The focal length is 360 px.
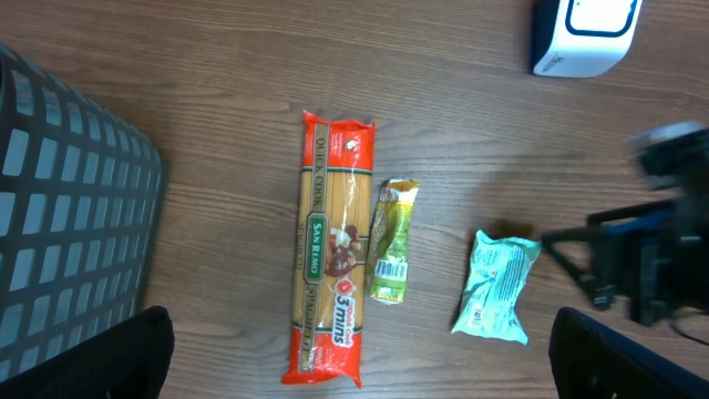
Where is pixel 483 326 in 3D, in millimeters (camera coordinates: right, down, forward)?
(146, 145, 414)

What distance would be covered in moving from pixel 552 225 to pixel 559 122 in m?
0.131

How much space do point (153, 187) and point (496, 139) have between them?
0.414m

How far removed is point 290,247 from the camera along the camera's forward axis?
43.9 centimetres

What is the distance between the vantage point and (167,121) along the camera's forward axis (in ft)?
1.455

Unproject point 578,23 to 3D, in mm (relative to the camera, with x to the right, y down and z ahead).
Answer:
(243, -194, 389)

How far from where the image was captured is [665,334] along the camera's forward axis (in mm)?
442

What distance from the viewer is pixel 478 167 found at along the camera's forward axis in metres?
0.449

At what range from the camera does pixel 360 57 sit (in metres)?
0.452

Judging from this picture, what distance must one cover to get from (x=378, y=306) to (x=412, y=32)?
345 mm

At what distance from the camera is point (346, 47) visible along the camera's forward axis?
1.485 ft

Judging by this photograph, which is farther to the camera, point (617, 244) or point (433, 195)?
point (433, 195)

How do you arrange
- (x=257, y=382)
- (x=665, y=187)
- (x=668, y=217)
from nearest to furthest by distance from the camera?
(x=665, y=187)
(x=668, y=217)
(x=257, y=382)

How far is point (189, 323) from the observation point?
433 mm

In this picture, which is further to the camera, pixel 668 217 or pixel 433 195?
pixel 433 195

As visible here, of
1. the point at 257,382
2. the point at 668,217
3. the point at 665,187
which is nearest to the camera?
the point at 665,187

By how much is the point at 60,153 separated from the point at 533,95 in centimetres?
48.9

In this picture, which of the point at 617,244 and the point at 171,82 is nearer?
the point at 617,244

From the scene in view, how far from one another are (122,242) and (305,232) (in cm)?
18.5

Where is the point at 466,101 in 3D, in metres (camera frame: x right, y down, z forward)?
(0.138, -0.125, 0.452)

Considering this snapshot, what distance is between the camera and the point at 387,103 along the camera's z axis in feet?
1.477

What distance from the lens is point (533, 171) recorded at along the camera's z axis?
45.0 centimetres

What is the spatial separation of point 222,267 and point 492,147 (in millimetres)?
365
